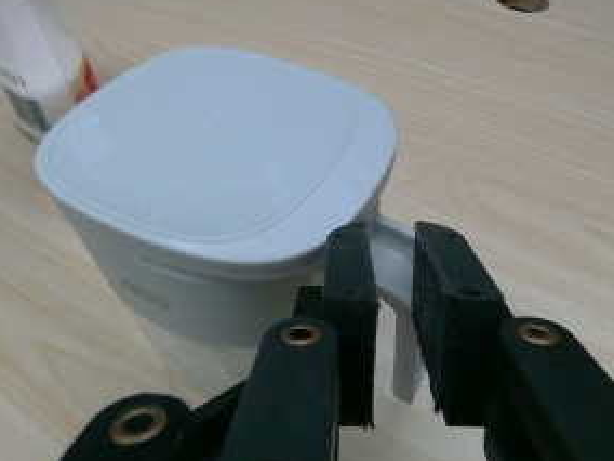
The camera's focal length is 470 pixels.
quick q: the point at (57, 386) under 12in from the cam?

Yes

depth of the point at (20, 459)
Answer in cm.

About 18.7cm from the camera.

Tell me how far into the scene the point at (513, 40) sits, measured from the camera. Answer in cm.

The point at (513, 40) sits about 37.3cm away.

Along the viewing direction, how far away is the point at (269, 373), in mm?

63mm, roughly.

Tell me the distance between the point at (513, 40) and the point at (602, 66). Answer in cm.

It's about 7.2cm.

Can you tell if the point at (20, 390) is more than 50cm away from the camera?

No

